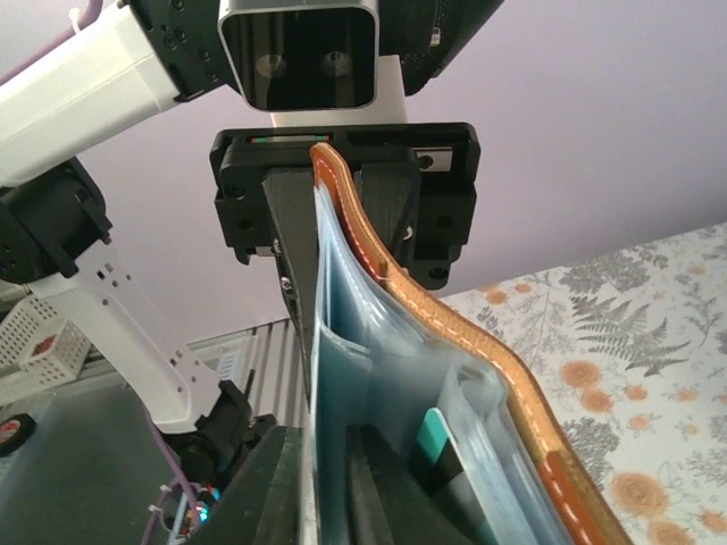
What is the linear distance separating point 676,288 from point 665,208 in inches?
6.32

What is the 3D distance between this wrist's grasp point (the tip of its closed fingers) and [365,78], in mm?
107

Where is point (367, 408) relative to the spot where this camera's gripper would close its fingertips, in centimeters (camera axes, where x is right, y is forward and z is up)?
(0.7, 0.0, 0.8)

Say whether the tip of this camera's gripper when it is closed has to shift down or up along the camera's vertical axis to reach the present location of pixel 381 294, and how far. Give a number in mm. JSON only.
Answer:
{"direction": "up", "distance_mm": 31}

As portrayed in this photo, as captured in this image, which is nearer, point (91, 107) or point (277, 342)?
point (91, 107)

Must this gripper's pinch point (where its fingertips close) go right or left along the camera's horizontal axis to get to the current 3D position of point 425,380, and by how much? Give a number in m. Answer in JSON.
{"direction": "right", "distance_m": 0.018}

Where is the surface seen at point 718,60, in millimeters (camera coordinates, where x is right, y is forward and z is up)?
(431, 634, 258)

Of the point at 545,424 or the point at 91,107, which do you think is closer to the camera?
the point at 545,424

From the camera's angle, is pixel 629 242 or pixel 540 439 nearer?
pixel 540 439

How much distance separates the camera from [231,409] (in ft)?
1.604

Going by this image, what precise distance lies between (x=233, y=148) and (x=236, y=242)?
4.2cm

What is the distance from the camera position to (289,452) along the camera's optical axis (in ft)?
0.256

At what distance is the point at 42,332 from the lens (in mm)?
1054

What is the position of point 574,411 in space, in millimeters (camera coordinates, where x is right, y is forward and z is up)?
(221, 535, -148)

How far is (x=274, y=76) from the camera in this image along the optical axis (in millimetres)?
145

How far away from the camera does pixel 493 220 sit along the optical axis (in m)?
0.739

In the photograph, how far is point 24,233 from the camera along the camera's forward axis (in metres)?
0.327

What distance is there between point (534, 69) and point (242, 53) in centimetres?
58.1

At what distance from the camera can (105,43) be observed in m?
0.244

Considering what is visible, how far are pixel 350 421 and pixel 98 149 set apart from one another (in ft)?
2.303

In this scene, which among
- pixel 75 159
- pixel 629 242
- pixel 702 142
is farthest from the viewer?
pixel 629 242

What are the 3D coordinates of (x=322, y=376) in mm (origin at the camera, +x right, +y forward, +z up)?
(-8, 91, -19)

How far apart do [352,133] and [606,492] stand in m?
0.435

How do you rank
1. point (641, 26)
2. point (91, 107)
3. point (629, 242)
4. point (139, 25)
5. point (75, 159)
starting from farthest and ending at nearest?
point (629, 242), point (641, 26), point (75, 159), point (91, 107), point (139, 25)

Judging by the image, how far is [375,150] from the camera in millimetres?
174

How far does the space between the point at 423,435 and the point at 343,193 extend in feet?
0.180

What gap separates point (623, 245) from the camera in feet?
2.528
